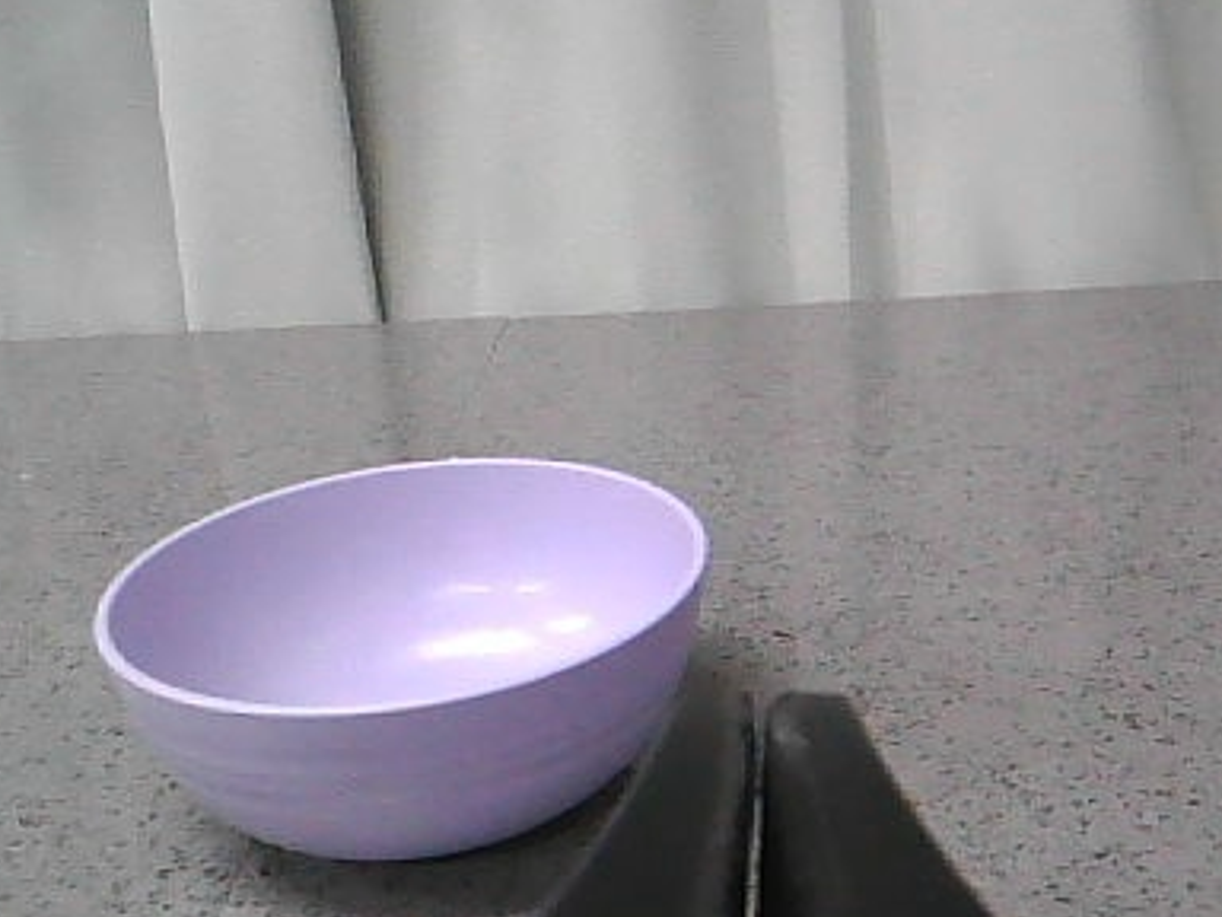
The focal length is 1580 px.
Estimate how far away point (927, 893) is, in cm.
8.8
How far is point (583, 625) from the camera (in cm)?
40.4
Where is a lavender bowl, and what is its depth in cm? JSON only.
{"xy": [399, 660], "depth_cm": 40.2}
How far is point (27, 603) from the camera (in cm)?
48.8
